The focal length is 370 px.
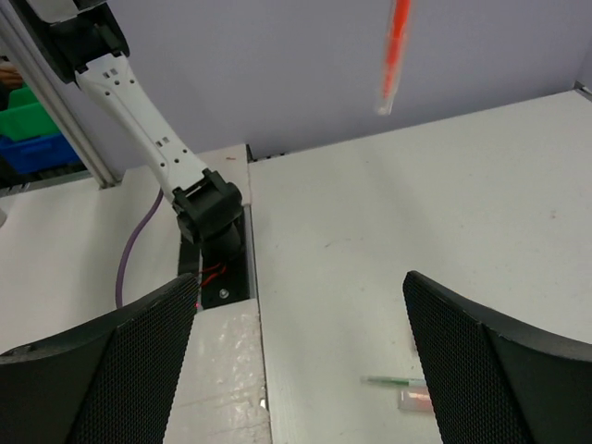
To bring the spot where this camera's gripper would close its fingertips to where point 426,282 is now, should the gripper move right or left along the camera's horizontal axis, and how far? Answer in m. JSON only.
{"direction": "right", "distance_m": 0.044}

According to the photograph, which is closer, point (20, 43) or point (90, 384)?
point (90, 384)

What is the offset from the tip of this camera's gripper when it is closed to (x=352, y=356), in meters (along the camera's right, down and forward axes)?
(0.062, 0.141, 0.297)

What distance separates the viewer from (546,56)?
74.4 centimetres

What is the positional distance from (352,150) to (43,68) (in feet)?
1.833

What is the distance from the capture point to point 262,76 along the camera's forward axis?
685 millimetres

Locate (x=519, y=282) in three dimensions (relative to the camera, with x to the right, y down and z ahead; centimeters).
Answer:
(28.6, 7.3, 47.8)

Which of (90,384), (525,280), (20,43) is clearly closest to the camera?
(90,384)

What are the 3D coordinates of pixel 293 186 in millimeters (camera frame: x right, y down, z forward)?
(-18, -77, 680)

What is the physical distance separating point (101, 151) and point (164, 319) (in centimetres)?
73.9

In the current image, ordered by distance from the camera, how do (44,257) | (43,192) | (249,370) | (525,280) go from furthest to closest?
(43,192), (44,257), (525,280), (249,370)

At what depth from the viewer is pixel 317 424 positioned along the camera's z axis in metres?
0.400

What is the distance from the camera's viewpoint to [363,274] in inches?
20.66

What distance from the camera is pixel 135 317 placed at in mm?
95

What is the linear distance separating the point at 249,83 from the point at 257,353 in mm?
493

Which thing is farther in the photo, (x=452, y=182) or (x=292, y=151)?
(x=292, y=151)

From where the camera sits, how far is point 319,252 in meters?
0.563

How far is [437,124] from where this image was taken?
2.438 feet

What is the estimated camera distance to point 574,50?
74.4cm

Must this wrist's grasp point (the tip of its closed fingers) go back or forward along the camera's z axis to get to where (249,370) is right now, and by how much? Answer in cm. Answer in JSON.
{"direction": "forward", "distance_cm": 30.0}

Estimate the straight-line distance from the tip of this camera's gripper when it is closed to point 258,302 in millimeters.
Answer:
387

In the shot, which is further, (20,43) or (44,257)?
(44,257)

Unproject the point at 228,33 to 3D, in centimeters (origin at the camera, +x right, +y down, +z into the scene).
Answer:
(-13.0, -33.5, 62.4)

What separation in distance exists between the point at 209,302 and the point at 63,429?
1.536 feet

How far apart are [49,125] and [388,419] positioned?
3.212 feet

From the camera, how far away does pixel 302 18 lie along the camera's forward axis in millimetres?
624

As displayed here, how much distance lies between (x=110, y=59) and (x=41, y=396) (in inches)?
19.50
